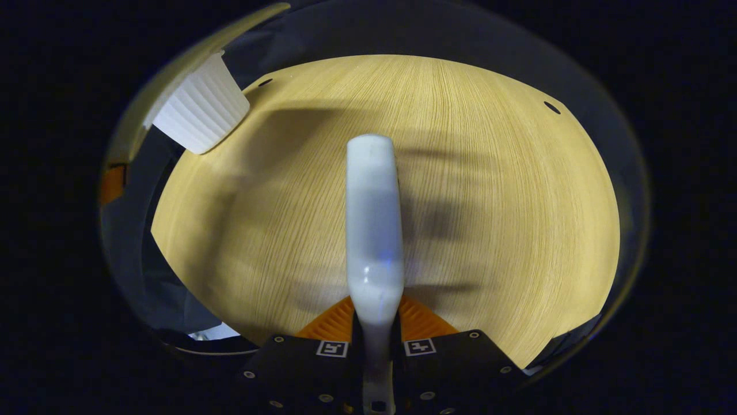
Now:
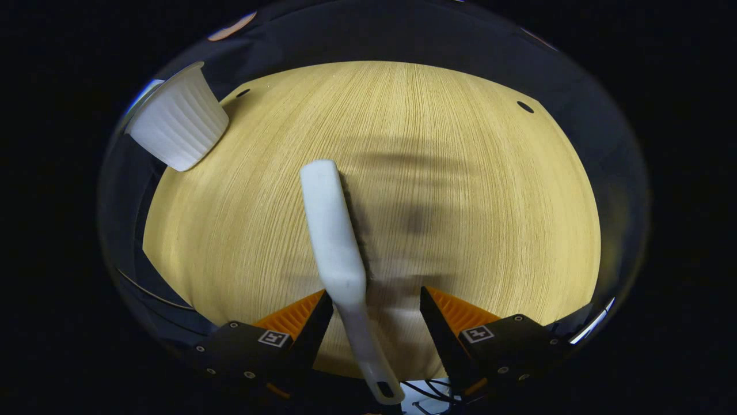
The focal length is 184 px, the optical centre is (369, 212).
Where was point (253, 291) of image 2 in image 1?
[258, 284]
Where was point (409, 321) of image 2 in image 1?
hidden
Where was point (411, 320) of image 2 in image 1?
hidden
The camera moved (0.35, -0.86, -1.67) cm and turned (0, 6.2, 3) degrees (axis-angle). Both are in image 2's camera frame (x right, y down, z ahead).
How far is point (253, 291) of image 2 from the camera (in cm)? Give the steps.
Match in image 1: (258, 284)
Lens distortion: too large to triangulate
Depth by eye ~ 14.7 cm
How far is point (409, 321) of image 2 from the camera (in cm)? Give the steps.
Match in image 1: hidden, so can't triangulate
Depth by eye ~ 13.2 cm
